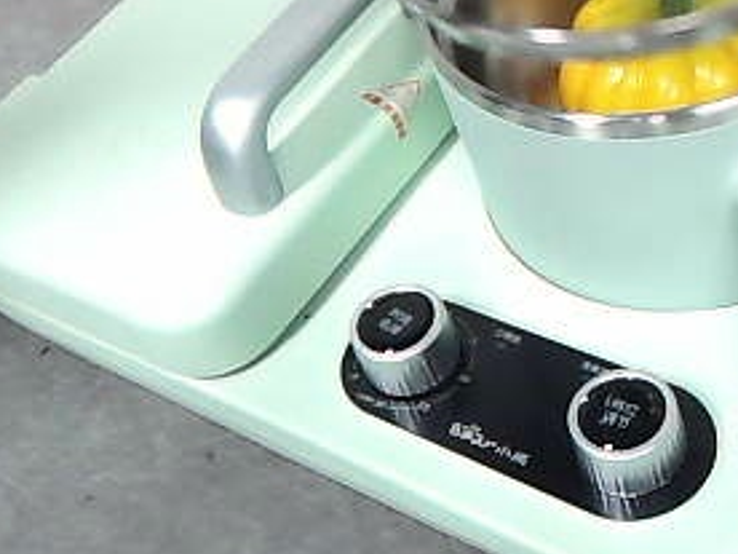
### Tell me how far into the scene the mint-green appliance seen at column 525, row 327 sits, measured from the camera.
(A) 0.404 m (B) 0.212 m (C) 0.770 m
(A) 0.404 m

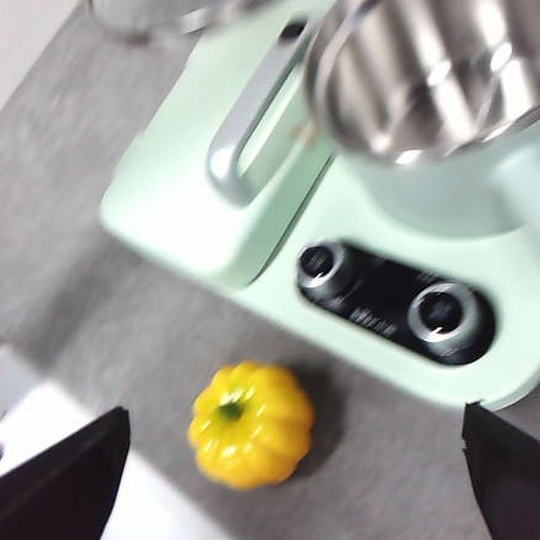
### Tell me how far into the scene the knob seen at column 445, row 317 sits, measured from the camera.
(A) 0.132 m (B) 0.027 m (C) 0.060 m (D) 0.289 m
(D) 0.289 m

